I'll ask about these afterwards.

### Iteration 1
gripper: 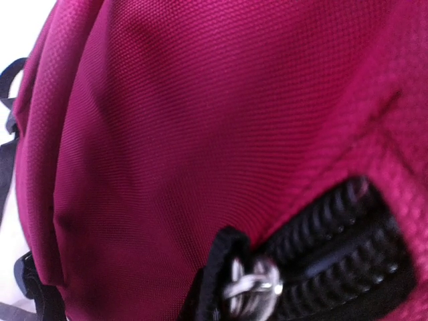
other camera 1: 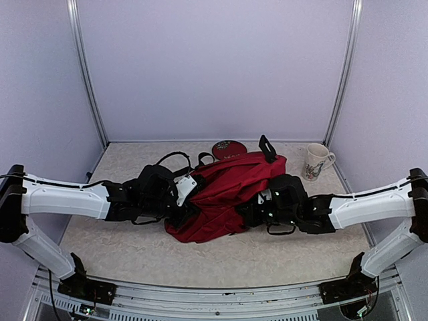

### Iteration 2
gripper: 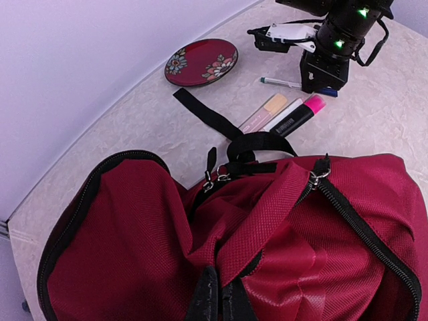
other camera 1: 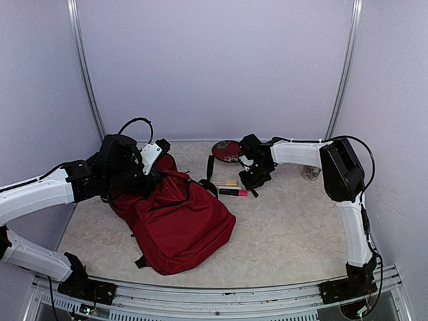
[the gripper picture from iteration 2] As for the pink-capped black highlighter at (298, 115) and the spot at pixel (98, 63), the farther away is the spot at pixel (98, 63).
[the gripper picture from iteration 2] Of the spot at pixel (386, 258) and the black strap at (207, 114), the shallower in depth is the spot at pixel (386, 258).
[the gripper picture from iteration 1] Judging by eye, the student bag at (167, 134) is 9 cm from the camera.
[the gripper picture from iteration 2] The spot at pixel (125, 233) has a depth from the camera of 13 cm.
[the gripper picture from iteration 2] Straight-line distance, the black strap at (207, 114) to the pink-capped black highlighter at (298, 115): 16 cm.
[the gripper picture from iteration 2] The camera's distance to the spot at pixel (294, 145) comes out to 34 cm.
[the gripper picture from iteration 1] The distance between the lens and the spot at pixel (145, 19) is 7 cm.
